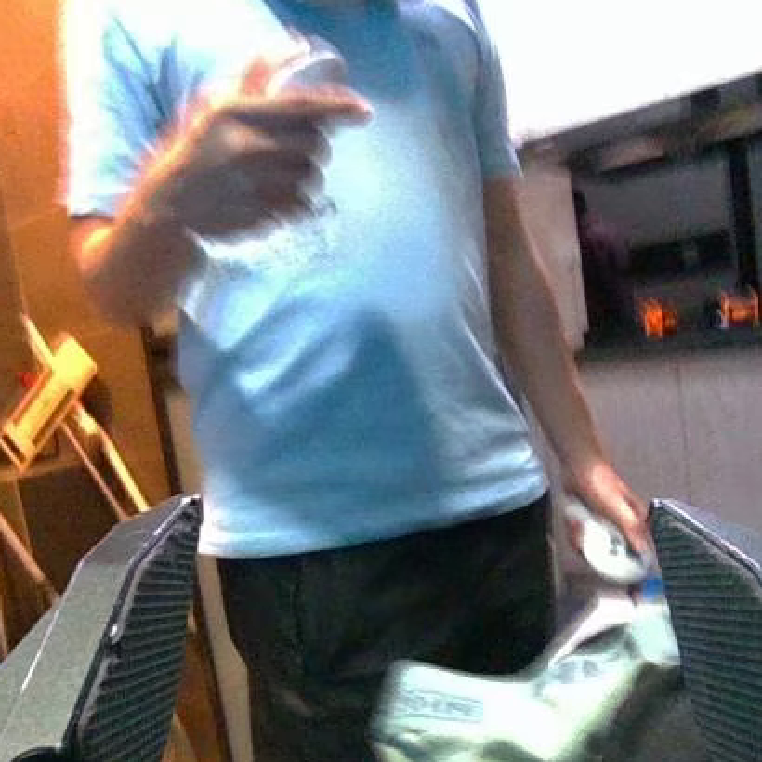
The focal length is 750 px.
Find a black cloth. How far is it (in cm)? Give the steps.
Pixel: (407, 606)
Edges: (250, 683), (552, 626)
Span in pixels = √((552 − 250)² + (683 − 626)²) = 307 px
Physical span ≈ 30.4 cm
Depth = focal length × physical span / span in pixels = 750 × 30.4 / 307 = 74.3 cm
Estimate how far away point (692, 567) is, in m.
0.104
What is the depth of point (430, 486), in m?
0.689
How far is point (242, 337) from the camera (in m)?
0.644
